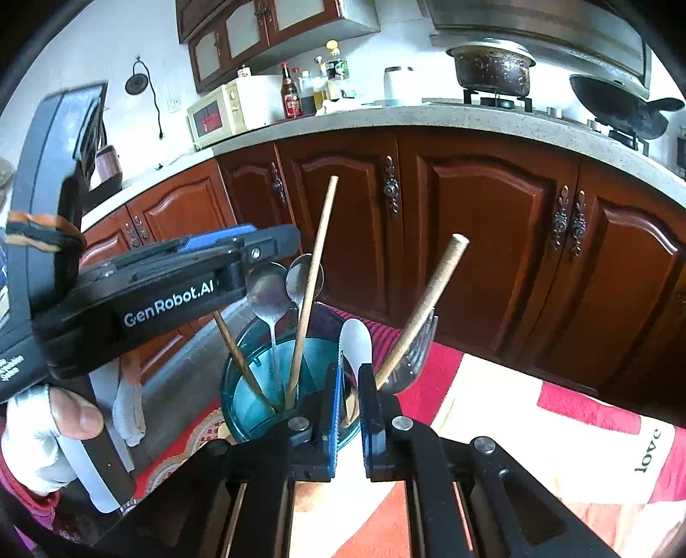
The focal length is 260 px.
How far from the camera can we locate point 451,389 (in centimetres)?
24.2

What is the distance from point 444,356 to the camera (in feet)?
0.839

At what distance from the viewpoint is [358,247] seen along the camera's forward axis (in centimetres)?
78.1

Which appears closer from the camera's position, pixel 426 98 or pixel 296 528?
pixel 296 528

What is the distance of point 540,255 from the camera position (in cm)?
46.1

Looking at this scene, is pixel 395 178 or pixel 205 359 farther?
pixel 205 359

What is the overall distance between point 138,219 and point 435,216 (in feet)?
3.197

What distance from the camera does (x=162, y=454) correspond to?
255 mm

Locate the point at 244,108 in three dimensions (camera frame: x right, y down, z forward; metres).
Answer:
(-0.444, -0.862, 0.863)

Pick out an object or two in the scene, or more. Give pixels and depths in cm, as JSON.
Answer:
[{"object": "wooden-handled metal fork", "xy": [428, 300], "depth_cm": 9.5}, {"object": "dark brown wooden cabinet doors", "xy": [484, 240], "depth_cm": 53.2}]

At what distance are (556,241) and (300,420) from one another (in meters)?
0.592

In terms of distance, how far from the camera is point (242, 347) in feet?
0.680

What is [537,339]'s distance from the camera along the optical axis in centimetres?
58.1

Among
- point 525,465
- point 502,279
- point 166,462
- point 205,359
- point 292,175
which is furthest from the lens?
point 205,359

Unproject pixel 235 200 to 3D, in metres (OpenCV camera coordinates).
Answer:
(-0.462, -0.438, 0.976)

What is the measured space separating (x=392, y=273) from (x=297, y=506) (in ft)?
2.164

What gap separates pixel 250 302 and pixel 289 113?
102.9cm

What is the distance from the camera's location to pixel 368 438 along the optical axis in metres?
0.074
